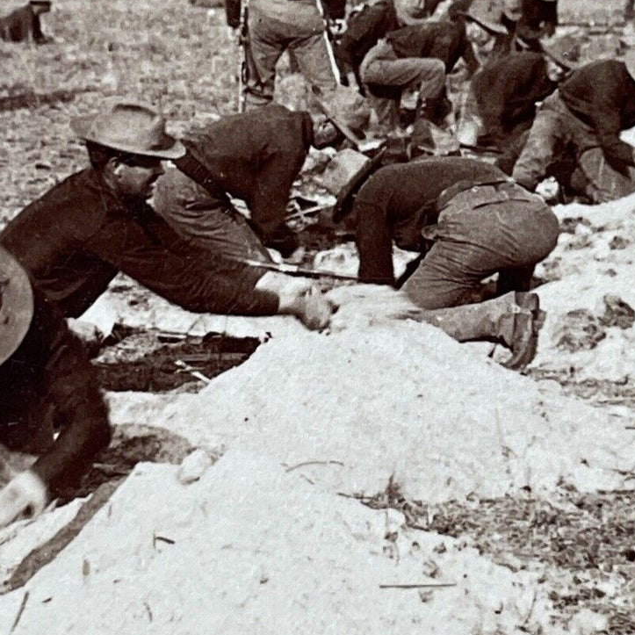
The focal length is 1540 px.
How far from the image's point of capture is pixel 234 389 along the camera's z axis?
468cm

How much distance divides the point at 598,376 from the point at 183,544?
7.50 ft

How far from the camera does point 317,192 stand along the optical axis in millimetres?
7978

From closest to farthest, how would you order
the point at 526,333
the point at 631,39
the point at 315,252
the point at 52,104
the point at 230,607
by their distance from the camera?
the point at 230,607 → the point at 526,333 → the point at 315,252 → the point at 52,104 → the point at 631,39

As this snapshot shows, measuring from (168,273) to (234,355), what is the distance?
105cm

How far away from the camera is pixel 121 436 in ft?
14.9

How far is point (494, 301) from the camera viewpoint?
562cm

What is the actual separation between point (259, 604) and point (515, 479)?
3.81 feet

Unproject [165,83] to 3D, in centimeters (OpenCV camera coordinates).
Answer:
(-112, -171, 1126)

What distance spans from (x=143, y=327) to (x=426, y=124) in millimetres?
3139

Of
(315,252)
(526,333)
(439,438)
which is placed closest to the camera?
(439,438)

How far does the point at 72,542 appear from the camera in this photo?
3.77 m

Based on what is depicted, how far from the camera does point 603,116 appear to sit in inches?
302

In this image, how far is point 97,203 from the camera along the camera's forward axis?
441cm

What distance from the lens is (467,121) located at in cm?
881

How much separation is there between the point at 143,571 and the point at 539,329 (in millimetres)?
2512

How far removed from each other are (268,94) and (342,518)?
4.87 meters

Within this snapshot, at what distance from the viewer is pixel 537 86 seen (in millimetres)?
8452

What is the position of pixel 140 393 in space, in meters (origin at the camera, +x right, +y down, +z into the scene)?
(-0.58, 0.25, 5.12)

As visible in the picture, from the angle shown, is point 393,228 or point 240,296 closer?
point 240,296

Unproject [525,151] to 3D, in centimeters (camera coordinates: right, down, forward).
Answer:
(107, -85, 788)

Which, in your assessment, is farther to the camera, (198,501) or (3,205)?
(3,205)

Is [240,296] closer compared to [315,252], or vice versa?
[240,296]
